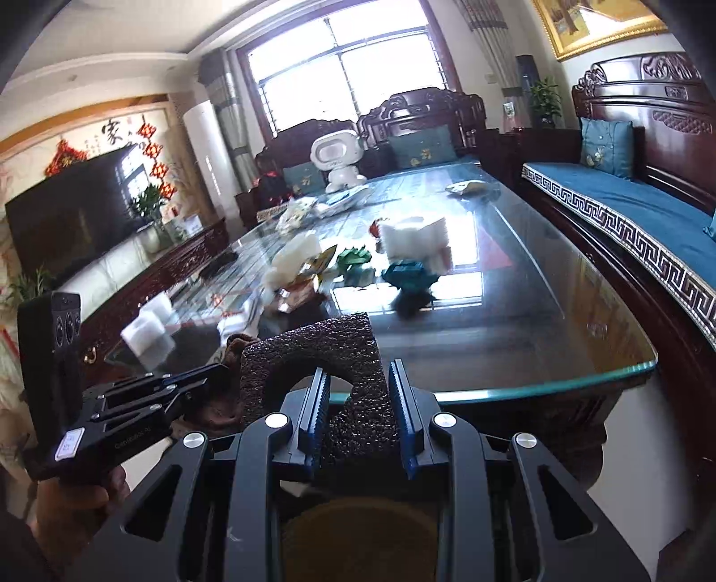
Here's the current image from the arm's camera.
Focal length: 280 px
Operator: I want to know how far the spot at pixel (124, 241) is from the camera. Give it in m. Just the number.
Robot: 1.644
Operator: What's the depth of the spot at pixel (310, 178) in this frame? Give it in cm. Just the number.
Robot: 228.7
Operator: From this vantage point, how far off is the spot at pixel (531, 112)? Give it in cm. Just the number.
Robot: 138.8
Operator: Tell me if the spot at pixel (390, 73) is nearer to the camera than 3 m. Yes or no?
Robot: yes
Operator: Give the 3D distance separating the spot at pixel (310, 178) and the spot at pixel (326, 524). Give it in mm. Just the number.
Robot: 2467
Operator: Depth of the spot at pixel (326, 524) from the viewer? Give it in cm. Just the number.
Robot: 33.2
